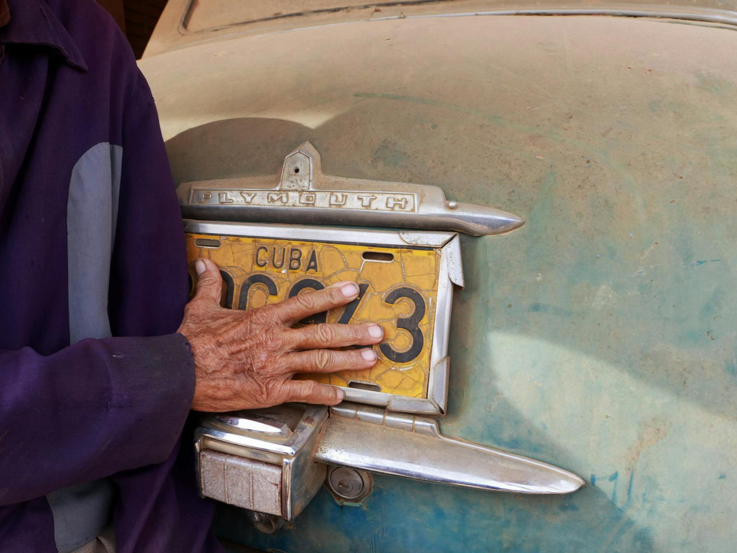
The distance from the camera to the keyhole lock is 766mm.
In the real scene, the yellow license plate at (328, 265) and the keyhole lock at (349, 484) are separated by 218mm, point to point.
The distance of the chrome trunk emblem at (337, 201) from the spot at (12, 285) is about 321mm.
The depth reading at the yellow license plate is 773mm.
